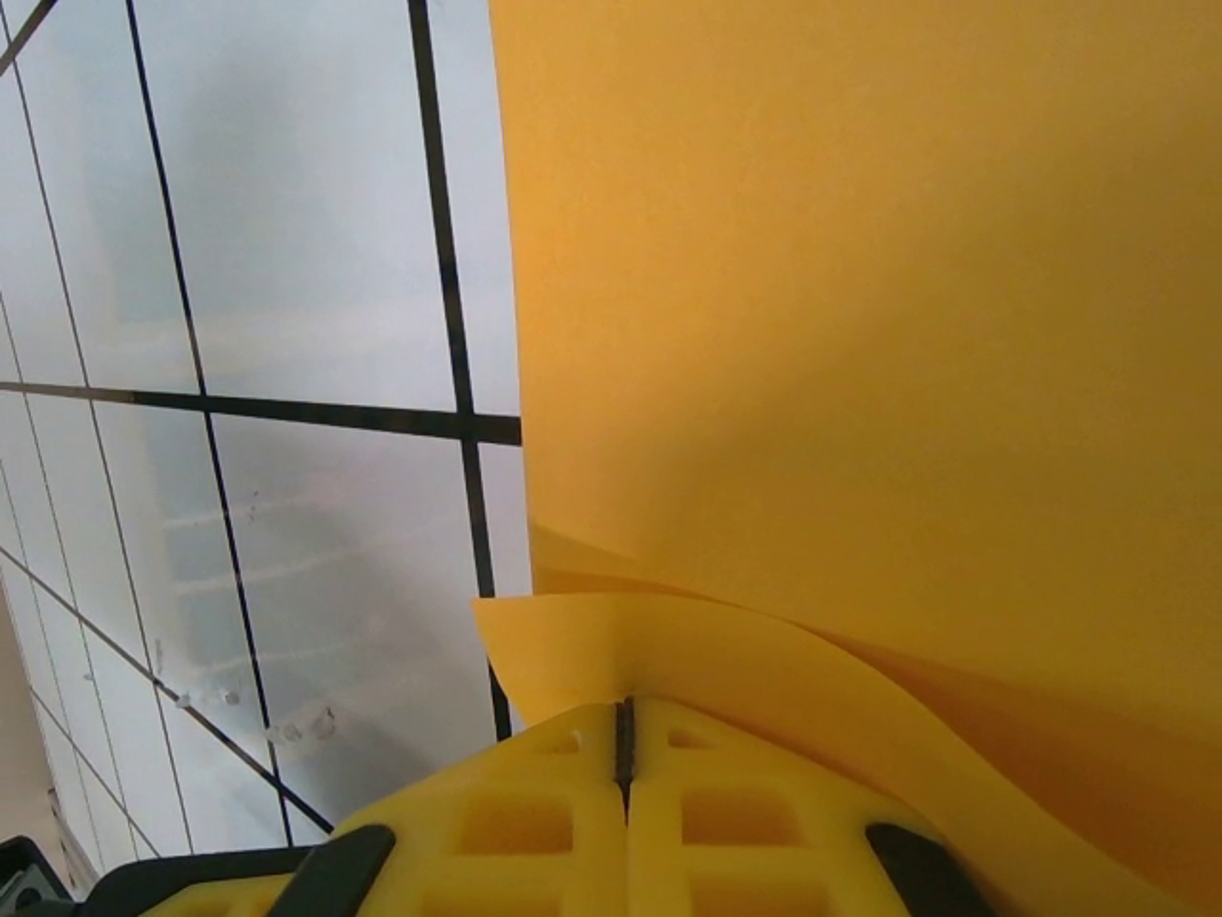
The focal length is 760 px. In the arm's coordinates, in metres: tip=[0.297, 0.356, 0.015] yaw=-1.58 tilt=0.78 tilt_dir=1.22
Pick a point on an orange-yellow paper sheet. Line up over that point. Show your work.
Orange-yellow paper sheet: pixel (867, 276)
Where the gripper would land: (641, 736)
Gap right in the picture ≈ 0.027 m
Gap up in the picture ≈ 0.055 m
Picture right, in the arm's axes = (cos(yaw), sin(yaw)) = (cos(-1.58), sin(-1.58)) = (-0.009, -1.000)
Picture up, in the arm's axes = (-sin(yaw), cos(yaw)) = (1.000, -0.009)
Move = gap right × picture right + gap up × picture up = 0.027 × (-0.009, -1.000) + 0.055 × (1.000, -0.009) = (0.055, -0.027) m
Target = tip + move = (0.297, 0.356) + (0.055, -0.027) = (0.352, 0.329) m
Distance to move = √(0.055² + (-0.027)²) = 0.061 m
Lined up already (within 0.02 m)? 0.061 ≥ 0.02, so no
